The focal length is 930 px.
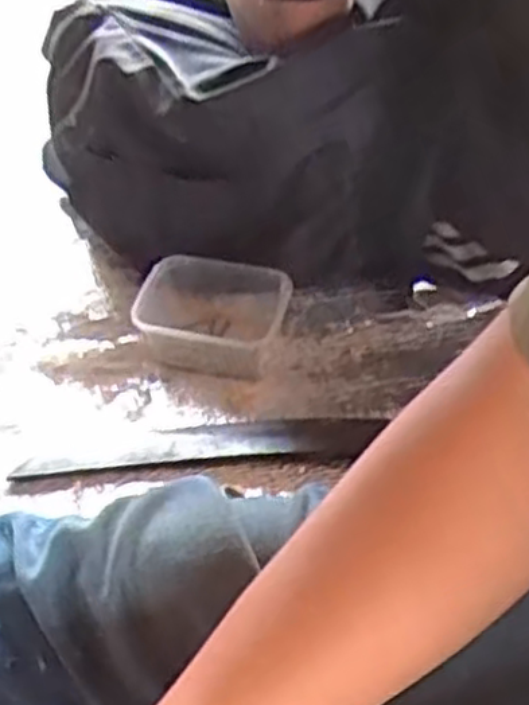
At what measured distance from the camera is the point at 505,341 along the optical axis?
354mm

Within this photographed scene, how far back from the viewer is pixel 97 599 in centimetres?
42.5

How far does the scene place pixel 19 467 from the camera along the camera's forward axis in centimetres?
63.9

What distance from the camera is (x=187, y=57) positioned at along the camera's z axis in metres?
0.767

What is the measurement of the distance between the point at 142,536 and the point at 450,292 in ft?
1.280

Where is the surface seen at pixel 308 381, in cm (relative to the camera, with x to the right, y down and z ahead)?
(3.3, 2.2, 68.6)

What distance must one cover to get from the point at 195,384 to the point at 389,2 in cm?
29.5

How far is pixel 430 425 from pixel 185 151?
1.402 feet

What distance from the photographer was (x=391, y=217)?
0.707m

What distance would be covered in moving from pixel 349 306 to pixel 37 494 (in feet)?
0.929

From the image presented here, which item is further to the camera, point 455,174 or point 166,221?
point 166,221

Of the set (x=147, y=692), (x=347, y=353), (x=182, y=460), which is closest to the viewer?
(x=147, y=692)

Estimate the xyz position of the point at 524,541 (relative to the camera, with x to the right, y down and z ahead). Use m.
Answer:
(0.101, 0.073, 0.348)

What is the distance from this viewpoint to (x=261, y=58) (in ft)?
2.434

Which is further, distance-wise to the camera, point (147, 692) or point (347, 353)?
point (347, 353)

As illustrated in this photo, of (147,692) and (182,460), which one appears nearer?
(147,692)

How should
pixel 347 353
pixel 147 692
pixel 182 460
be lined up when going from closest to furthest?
pixel 147 692 < pixel 182 460 < pixel 347 353

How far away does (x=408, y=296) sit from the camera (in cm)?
73.7

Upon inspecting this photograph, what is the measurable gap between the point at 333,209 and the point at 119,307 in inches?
7.45

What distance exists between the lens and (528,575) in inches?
13.83

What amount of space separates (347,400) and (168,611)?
28.5 cm

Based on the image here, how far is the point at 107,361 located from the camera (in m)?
0.719

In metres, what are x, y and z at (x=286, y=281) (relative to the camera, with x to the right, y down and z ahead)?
(0.017, -0.049, 0.702)
